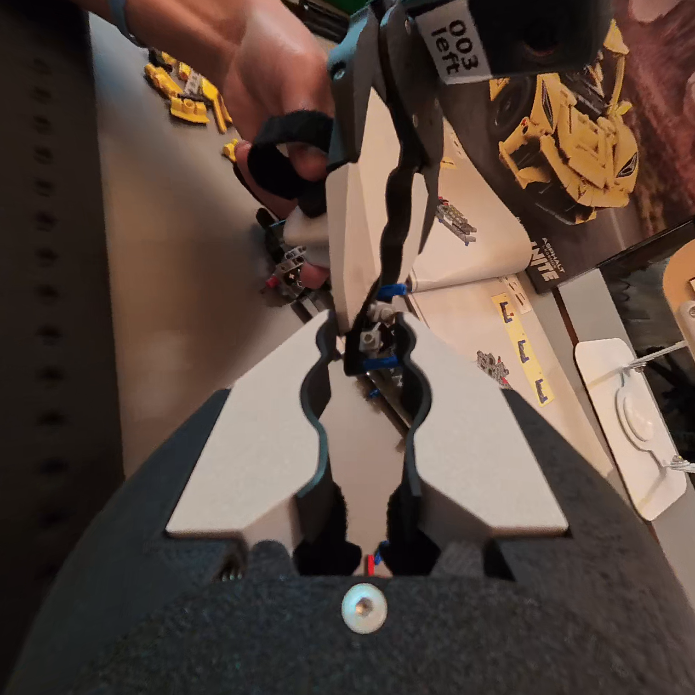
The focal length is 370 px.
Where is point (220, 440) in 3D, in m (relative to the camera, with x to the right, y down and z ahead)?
(-0.027, 0.020, 0.082)

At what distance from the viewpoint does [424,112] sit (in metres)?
0.192

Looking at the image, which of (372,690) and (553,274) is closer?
(372,690)

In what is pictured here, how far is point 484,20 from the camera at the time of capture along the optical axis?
166mm

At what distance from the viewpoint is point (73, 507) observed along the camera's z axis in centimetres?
17.2

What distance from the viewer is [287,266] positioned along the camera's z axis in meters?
0.266

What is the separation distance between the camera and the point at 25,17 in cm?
24.3

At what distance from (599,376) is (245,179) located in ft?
1.582

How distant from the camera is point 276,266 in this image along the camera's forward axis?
0.870 ft

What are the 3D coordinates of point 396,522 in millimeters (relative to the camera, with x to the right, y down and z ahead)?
(37, 125, 261)

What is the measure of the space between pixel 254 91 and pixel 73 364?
0.174 m

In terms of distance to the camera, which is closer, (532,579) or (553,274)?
(532,579)

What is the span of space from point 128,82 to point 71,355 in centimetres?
22.0

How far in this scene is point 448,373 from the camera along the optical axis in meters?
0.098

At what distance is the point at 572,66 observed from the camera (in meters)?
0.163

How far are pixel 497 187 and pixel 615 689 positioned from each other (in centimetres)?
52.6

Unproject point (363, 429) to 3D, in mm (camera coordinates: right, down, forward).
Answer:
(14, 62, 278)

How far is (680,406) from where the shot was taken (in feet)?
6.110

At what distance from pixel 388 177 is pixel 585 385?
418 millimetres

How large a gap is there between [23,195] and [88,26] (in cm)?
16.0
